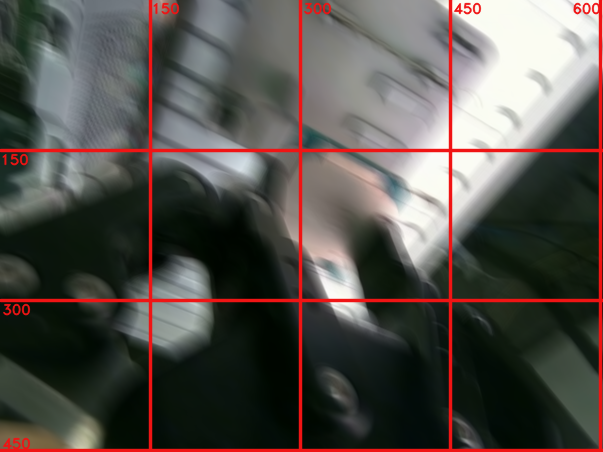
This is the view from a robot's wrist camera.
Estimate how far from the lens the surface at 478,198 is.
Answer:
430 mm.
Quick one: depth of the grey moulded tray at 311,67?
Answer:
358 mm.
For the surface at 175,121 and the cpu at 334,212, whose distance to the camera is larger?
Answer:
The surface at 175,121.
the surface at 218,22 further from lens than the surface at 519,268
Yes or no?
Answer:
No.
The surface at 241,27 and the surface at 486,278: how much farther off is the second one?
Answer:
1178 mm.
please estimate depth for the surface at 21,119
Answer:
381 mm.
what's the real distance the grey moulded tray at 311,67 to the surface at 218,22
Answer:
96 mm.
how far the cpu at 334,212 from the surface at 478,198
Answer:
347 mm.
